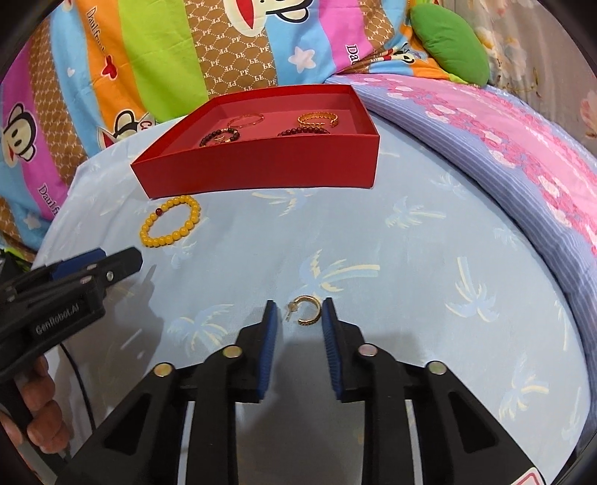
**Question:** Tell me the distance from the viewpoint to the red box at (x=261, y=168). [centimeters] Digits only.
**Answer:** 18.2

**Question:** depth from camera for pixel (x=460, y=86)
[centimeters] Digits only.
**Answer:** 40.1

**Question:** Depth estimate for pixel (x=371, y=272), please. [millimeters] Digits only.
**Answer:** 137

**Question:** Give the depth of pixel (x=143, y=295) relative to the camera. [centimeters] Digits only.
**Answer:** 14.1

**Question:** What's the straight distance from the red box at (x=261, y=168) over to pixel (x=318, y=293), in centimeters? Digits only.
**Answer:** 11.4

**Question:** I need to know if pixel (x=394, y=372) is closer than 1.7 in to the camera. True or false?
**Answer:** False

